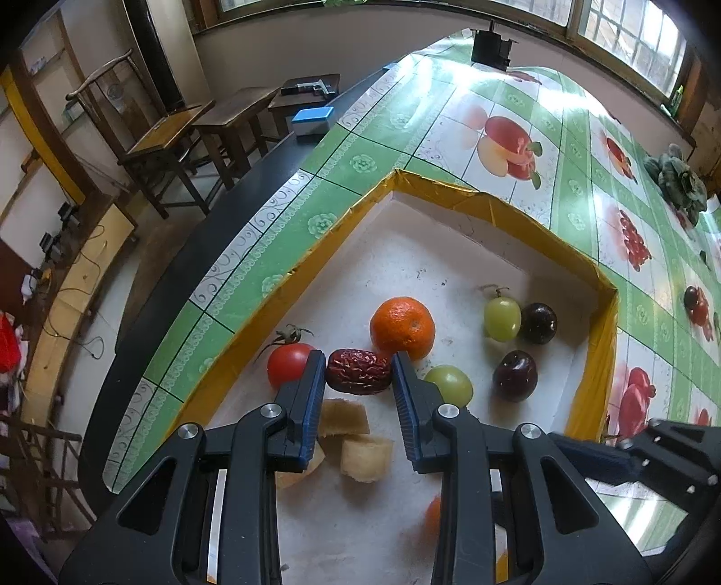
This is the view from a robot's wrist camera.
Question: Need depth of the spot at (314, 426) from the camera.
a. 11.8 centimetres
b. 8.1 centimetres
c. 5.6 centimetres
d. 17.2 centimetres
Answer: b

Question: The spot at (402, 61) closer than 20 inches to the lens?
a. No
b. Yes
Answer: b

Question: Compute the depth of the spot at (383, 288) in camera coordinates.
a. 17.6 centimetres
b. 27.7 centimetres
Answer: a

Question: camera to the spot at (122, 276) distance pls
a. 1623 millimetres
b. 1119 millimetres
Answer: b

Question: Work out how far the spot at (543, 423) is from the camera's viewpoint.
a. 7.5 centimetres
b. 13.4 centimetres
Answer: b

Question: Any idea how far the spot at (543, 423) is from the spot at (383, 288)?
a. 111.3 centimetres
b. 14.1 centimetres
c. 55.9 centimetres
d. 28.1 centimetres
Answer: b

